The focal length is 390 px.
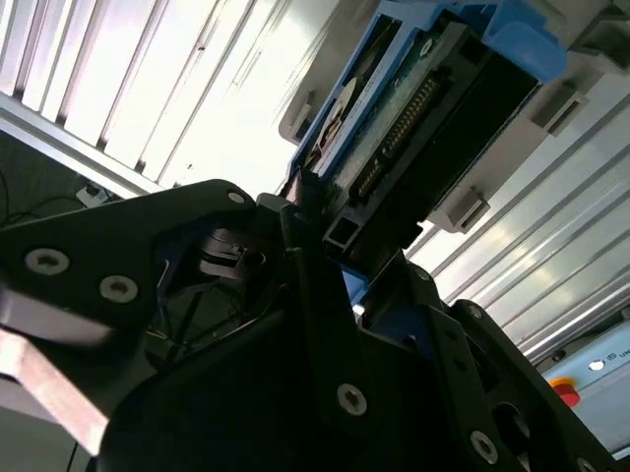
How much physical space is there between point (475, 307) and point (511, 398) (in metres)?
0.03

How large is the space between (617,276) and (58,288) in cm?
52.1

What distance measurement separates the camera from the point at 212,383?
6.6 centimetres

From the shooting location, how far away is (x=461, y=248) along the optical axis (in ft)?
1.36

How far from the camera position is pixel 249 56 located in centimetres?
32.6

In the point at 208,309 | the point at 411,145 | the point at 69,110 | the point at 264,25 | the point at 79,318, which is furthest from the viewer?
the point at 208,309

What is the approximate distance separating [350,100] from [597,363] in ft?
1.48

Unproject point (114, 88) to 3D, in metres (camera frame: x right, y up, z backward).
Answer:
(-0.178, 0.129, -0.345)

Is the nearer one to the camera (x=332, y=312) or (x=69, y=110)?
(x=332, y=312)

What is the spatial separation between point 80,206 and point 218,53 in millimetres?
1297

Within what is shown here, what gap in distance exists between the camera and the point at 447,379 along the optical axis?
83mm

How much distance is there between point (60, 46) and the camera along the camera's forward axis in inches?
12.93

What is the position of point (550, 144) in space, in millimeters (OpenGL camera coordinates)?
(216, 81, -351)

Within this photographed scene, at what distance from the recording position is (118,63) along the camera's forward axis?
1.094 ft

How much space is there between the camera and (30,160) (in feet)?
4.25

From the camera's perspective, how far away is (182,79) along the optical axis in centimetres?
33.9

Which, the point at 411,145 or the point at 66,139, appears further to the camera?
the point at 66,139

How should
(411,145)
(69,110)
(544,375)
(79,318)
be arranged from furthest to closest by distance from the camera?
1. (544,375)
2. (69,110)
3. (411,145)
4. (79,318)

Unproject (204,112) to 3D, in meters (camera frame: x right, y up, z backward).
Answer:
(-0.099, 0.110, -0.353)

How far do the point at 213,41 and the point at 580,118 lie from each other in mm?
323

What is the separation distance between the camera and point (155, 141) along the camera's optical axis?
370 millimetres

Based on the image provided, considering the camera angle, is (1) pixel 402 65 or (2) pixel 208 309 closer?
(1) pixel 402 65

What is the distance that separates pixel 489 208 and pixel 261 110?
22.5cm
